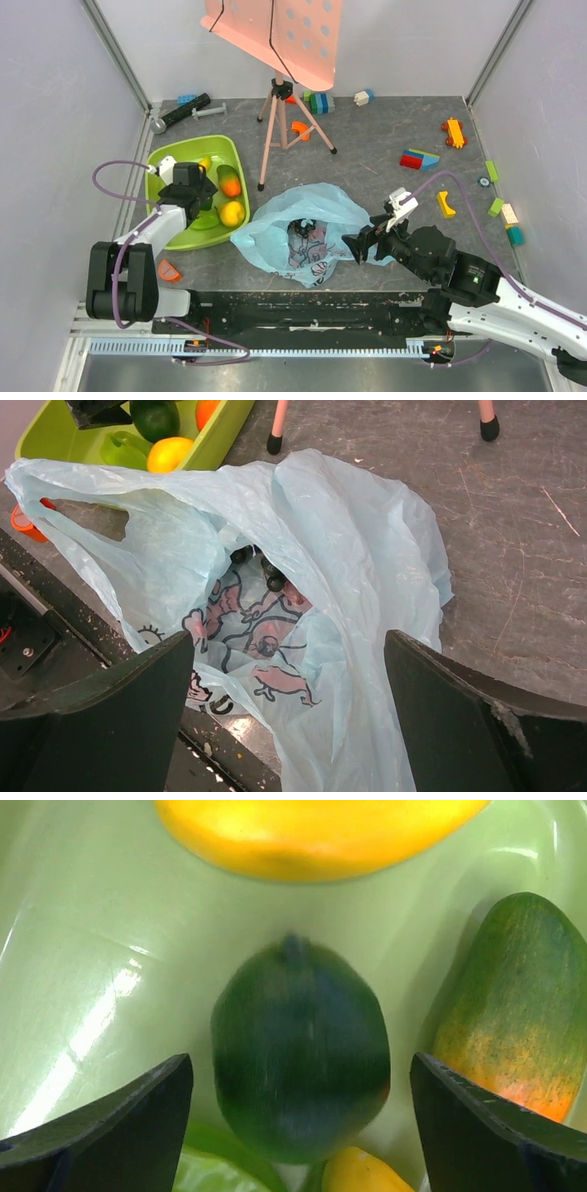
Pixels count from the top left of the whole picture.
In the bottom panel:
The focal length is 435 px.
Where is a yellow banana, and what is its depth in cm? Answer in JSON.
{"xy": [316, 820], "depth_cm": 15.7}
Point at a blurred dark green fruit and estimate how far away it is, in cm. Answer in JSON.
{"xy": [299, 1041], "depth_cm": 12.5}
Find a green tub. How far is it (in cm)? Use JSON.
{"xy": [6, 950], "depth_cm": 16.1}
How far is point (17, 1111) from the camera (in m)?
0.168
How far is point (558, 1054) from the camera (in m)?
0.167
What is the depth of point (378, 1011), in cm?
14.5
